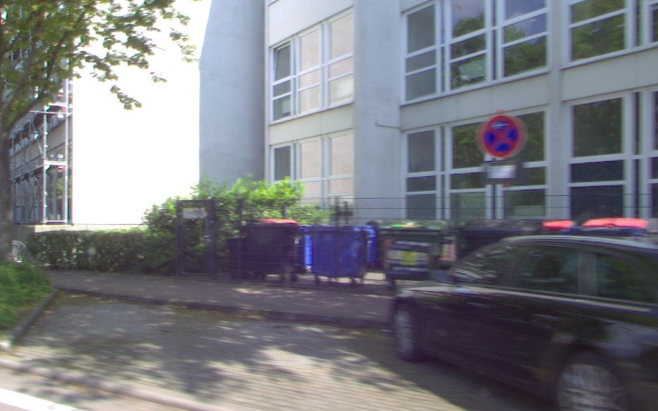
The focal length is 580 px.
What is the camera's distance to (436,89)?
65.7ft

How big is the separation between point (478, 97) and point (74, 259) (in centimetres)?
1236

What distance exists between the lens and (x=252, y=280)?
13384mm

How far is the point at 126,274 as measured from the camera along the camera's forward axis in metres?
14.9

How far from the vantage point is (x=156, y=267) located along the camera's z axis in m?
14.6

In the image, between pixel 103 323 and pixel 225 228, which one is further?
pixel 225 228

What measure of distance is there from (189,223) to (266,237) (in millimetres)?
2998

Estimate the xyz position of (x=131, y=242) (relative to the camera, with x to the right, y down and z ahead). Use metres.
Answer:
(-5.39, 0.96, 15.16)

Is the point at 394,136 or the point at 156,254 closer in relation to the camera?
the point at 156,254

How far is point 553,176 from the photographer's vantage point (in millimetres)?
14792

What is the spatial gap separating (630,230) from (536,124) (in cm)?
799

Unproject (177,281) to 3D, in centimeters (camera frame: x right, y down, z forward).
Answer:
(-371, 180, 1379)

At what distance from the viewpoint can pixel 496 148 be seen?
840 cm

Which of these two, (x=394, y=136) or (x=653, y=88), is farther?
(x=394, y=136)

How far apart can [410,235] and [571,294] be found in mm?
6675

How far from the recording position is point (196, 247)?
49.1ft

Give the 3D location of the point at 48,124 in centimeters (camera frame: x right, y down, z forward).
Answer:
(-1210, -340, 2378)

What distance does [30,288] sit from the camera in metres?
10.7

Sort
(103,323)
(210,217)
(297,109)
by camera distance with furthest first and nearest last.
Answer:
(297,109), (210,217), (103,323)

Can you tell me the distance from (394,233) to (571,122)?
18.8 ft

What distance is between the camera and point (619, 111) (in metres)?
16.2

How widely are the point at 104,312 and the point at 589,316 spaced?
8.13 meters

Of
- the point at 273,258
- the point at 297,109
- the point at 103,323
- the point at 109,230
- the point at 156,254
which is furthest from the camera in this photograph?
the point at 297,109
